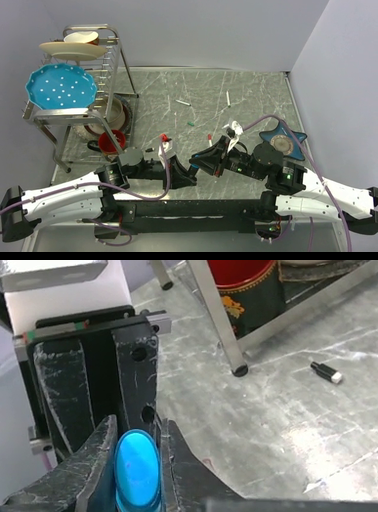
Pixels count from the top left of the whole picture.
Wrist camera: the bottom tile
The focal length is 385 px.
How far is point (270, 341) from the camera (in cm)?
55.1
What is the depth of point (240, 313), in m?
0.49
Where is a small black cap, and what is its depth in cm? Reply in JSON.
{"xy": [327, 371], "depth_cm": 47.4}
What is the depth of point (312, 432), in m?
0.45
